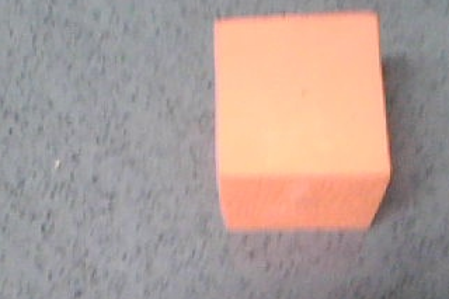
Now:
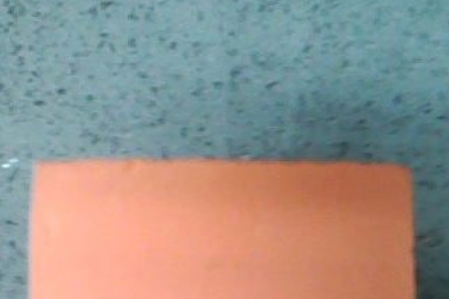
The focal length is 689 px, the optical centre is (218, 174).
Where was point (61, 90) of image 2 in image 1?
out of view
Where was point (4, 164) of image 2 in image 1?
out of view
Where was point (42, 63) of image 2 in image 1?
out of view
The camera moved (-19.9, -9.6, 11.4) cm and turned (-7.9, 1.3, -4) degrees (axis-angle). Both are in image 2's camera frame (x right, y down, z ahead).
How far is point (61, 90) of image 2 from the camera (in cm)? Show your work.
Same point in image 1: out of view, so can't triangulate
Estimated depth ≈ 20.6 cm
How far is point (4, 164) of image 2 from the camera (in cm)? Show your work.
Same point in image 1: out of view, so can't triangulate
Estimated depth ≈ 20.0 cm
